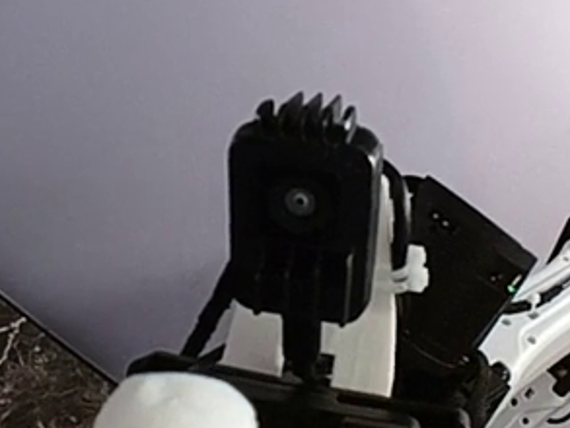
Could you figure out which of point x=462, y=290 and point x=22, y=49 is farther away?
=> point x=22, y=49
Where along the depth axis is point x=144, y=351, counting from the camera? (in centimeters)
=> 82 centimetres
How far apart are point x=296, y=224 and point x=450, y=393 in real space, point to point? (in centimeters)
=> 14 centimetres
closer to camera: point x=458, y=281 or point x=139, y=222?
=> point x=458, y=281
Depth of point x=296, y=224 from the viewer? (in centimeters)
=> 17 centimetres
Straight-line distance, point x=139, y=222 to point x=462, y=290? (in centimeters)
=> 59 centimetres
